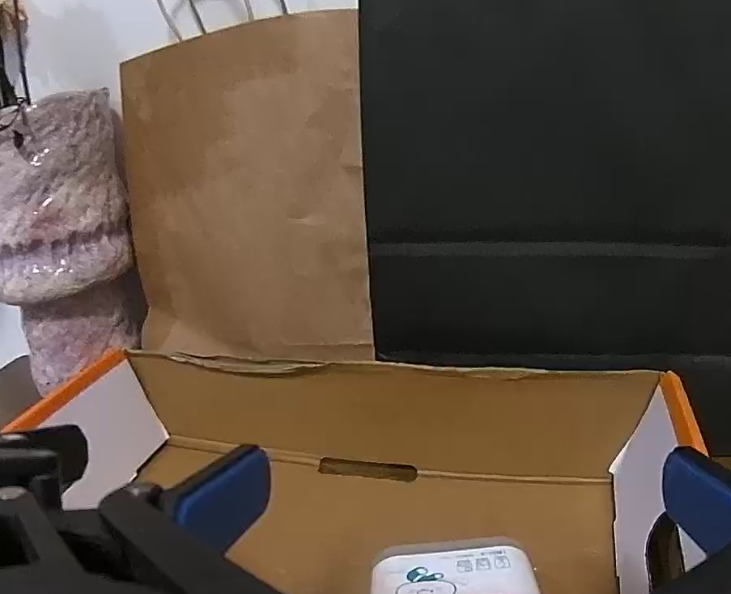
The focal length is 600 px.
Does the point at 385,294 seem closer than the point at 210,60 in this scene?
Yes

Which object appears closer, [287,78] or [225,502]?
[225,502]

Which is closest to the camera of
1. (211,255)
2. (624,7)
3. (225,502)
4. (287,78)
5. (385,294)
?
(225,502)

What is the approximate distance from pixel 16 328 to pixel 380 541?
0.537 m

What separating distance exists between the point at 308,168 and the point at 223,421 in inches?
6.63

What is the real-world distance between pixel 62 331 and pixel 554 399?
1.223ft

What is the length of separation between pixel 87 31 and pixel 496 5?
38.6cm

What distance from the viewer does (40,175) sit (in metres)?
0.392

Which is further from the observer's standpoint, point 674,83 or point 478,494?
point 478,494

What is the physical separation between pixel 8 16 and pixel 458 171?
18.20 inches

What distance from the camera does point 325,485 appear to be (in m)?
0.338

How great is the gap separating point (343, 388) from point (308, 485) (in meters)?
0.063

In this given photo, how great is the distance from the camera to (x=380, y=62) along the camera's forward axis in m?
0.303

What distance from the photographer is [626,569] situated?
9.11 inches

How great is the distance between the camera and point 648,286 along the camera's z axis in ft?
0.970

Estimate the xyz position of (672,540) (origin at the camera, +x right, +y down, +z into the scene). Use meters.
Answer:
(0.116, 0.095, 0.197)

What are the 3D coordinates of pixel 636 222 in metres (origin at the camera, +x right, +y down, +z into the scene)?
(0.139, -0.039, 0.288)

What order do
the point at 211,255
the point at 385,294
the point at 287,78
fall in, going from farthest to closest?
the point at 211,255, the point at 287,78, the point at 385,294

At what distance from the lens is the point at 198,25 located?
43.5cm

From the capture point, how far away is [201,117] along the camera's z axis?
1.314 feet

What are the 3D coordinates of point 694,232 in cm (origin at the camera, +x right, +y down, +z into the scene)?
(17.0, -3.5, 27.8)

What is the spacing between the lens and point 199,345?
17.55 inches

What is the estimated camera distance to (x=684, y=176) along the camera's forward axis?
271mm
